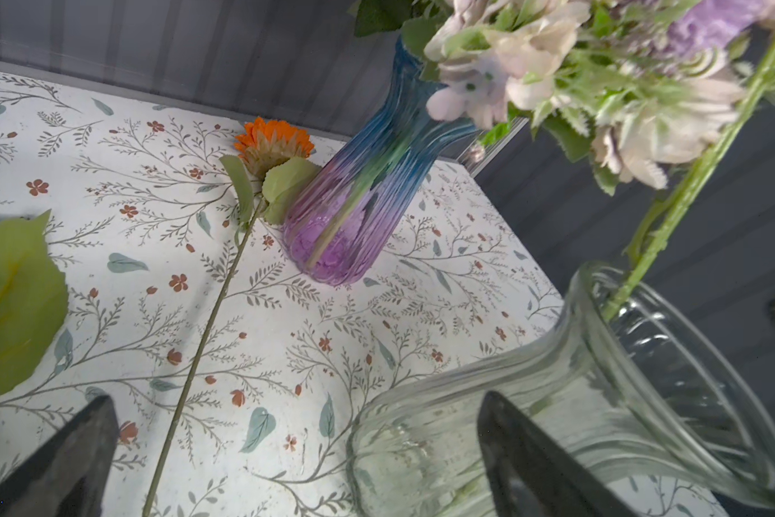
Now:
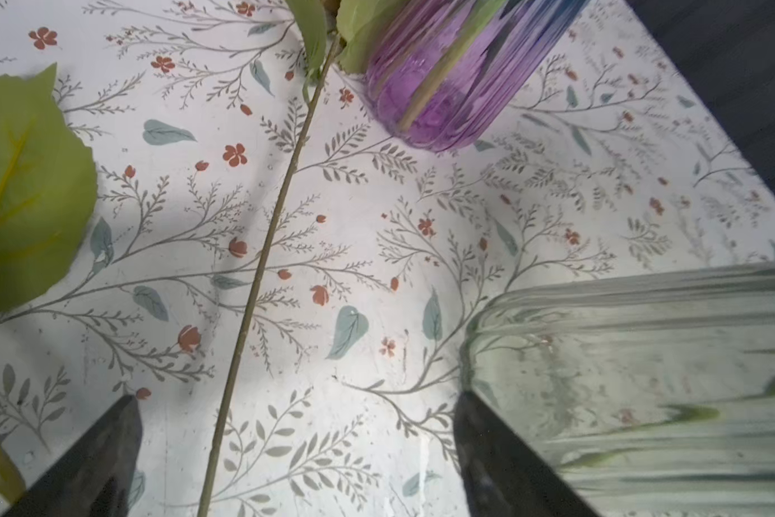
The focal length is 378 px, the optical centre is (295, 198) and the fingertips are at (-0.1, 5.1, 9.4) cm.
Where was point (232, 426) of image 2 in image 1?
[157, 510]
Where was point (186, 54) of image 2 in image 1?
[148, 204]
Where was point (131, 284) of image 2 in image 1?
[84, 385]
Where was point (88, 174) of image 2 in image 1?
[61, 293]
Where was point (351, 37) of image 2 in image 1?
[273, 200]
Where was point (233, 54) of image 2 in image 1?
[184, 206]
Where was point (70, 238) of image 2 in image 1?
[39, 344]
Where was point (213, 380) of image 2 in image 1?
[144, 468]
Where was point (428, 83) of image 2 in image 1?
[325, 235]
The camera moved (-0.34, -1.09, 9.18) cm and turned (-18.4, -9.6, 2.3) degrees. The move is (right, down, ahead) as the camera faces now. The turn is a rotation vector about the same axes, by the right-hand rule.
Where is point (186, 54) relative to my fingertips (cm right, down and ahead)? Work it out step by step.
Same point in image 1: (148, 204)
Lens distortion: small, but non-square pixels can throw off triangulation
Depth ≈ 27.3 cm
Right of the camera ≈ -7.9 cm
Down from the camera ≈ -9.8 cm
Offset = (right, down, depth) − fingertips = (-7.9, -9.8, 27.3) − (-0.1, 5.1, 9.4) = (-7.8, -14.9, 17.9) cm
If I closed now, would that point be between the fingertips? no
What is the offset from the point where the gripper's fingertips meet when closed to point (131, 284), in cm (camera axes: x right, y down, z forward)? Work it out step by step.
Same point in image 1: (84, 385)
Lens distortion: small
Corrected for the turn = (84, 385) rotated by (18.4, 9.6, -2.3) degrees = (180, 249)
Shift in x = 180 − 131 = 49 px
Pixels from centre = 180 − 295 = -115 px
Depth = (focal length × move right − pixels from centre × move ahead) / shift = (378 × (-0.34) − (-115) × 9.18) / 49 = (-128.52 − (-1055.7)) / 49 = 927.18 / 49 = 18.9 cm
Right of the camera ≈ -8.3 cm
Down from the camera ≈ 4.0 cm
Offset = (right, down, depth) − fingertips = (-8.3, 4.0, 18.9) − (-0.1, 5.1, 9.4) = (-8.2, -1.1, 9.5) cm
If I closed now, would that point be between the fingertips? no
